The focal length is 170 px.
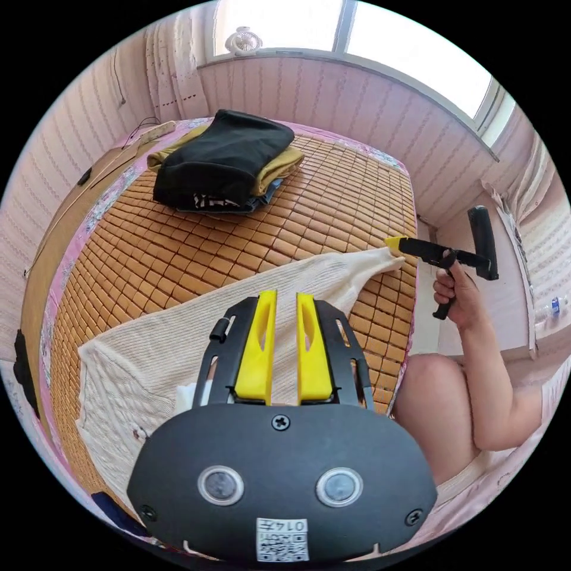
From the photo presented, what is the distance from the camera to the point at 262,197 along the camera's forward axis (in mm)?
296

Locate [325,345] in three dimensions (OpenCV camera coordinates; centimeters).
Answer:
(1.9, 2.7, 8.1)

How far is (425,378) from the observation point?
8.39 inches

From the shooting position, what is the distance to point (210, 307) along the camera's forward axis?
0.811 feet

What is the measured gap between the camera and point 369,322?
264 millimetres

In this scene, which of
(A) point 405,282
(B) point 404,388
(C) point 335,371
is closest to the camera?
(C) point 335,371

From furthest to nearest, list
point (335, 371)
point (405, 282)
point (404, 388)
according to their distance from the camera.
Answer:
point (405, 282), point (404, 388), point (335, 371)

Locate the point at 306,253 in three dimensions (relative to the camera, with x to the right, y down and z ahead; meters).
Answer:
(0.032, -0.068, 0.295)

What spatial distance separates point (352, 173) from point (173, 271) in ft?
1.688

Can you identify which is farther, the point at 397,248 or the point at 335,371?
the point at 397,248

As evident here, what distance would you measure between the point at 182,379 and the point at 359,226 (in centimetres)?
43.3

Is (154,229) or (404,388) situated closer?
(404,388)

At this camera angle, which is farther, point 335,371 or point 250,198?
point 250,198

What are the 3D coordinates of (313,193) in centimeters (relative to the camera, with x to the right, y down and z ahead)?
(5.9, -22.5, 34.6)

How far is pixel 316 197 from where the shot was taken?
0.343 meters

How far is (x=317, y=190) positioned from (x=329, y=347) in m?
0.383

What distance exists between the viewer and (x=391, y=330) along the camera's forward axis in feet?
0.862

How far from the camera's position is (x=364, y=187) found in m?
0.375

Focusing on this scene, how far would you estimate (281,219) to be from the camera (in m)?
0.316

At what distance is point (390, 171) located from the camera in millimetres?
426

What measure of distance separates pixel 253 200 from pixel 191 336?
0.867 feet

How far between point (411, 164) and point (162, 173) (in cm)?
141.4

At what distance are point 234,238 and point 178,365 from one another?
240 millimetres
